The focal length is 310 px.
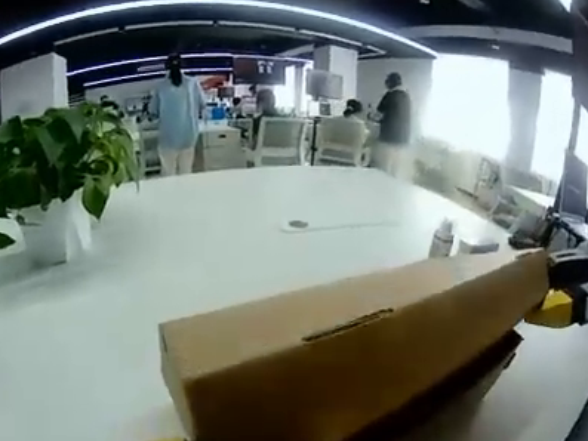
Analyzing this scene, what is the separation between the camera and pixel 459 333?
0.134 meters

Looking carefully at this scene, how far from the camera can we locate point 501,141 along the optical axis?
12.407 ft

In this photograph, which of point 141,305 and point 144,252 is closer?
point 141,305

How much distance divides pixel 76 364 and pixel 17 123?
1.334ft

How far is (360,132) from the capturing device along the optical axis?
10.410ft

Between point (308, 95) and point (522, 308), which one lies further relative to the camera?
point (308, 95)

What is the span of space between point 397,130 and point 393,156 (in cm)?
32.9

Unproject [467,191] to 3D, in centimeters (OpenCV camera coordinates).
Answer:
(267.1, -59.6, 433.0)

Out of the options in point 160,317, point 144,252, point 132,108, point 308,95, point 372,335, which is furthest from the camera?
point 132,108

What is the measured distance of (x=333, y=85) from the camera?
3610mm

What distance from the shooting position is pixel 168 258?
0.493 meters

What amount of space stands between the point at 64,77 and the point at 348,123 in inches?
186.71

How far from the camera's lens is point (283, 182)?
977mm

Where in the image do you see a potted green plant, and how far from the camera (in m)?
(48, 173), 0.370 m

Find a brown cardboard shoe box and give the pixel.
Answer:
[344,358]

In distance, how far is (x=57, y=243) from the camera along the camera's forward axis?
0.445m

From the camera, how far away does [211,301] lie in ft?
1.278

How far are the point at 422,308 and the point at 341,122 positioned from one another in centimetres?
331.0

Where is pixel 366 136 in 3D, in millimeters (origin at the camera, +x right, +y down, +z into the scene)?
(813, -962, 3370)
